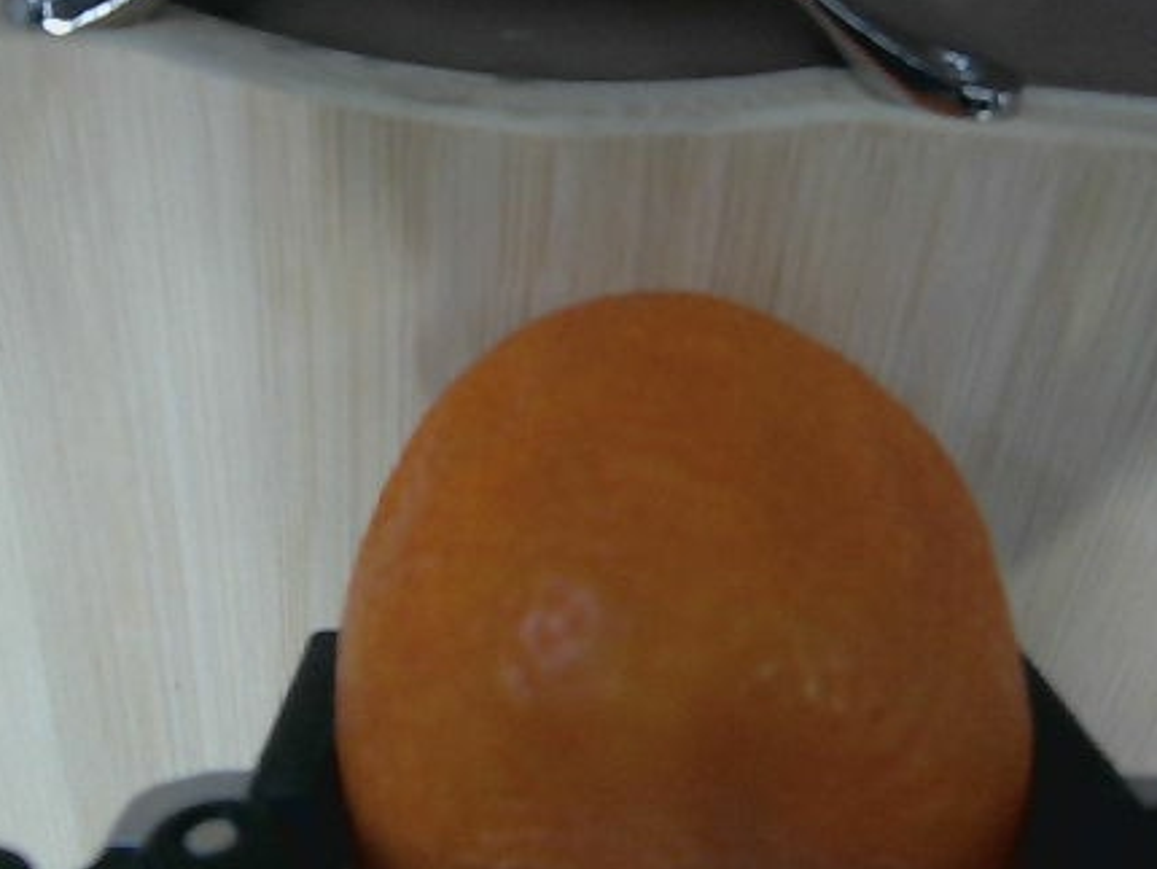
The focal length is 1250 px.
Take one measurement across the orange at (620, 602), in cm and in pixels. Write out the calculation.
Real span ≈ 6.7 cm
Endpoints: (348, 602), (1004, 602)
Apparent span = 1004 - 348 = 656 px
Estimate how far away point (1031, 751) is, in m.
0.12
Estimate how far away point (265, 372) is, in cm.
17.0
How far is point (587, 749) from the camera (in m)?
0.11
